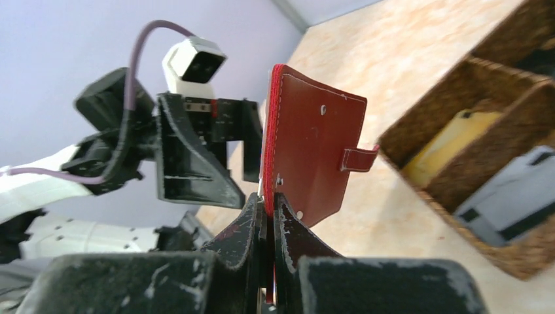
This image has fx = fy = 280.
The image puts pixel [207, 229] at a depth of 727 millimetres.
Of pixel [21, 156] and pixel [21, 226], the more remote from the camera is pixel [21, 156].
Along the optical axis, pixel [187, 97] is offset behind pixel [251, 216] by 180 millimetres.
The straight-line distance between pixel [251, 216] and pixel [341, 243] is 349 millimetres.
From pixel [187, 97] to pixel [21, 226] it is 373 millimetres.
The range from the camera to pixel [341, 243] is 422 millimetres.
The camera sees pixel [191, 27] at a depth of 790 millimetres.
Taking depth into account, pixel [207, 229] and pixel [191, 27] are 558 millimetres apart.
